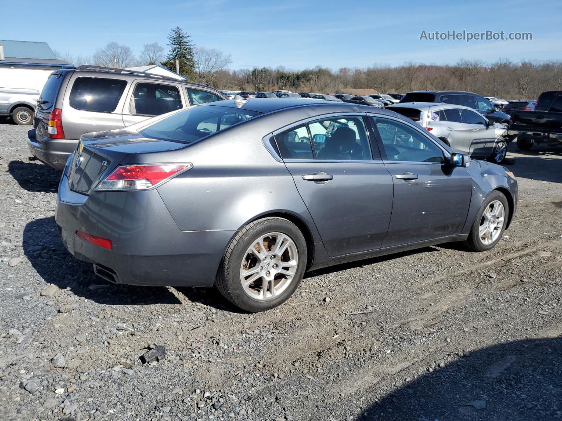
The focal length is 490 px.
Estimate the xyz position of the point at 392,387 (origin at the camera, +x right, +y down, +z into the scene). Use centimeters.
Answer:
(68, 108, 301)

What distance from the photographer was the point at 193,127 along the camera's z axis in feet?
13.7

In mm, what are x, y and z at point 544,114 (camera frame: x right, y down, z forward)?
(7668, -2807, 14383)

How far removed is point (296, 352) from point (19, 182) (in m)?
6.41

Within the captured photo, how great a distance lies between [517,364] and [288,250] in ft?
5.96

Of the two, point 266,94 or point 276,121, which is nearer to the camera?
point 276,121

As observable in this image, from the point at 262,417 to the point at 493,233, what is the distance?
4.15 m

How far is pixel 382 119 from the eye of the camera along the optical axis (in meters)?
4.78

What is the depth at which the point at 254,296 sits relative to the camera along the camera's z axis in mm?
3865

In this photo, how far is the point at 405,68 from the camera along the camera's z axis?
7394cm

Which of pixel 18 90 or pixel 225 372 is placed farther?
pixel 18 90

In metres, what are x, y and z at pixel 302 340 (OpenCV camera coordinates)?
(0.15, 0.94, 3.56)

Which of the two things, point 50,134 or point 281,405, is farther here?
point 50,134

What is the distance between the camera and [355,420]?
269cm

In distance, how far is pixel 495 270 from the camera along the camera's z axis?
5176mm

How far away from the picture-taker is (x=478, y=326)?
12.7 feet

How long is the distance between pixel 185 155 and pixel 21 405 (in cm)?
183

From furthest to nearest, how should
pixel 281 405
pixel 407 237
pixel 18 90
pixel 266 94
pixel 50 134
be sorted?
1. pixel 266 94
2. pixel 18 90
3. pixel 50 134
4. pixel 407 237
5. pixel 281 405

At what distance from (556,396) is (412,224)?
209 centimetres

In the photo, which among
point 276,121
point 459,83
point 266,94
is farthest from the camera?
point 459,83

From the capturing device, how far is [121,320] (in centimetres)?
369

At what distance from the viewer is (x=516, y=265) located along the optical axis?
5328mm

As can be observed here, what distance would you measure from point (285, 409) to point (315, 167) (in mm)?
2003
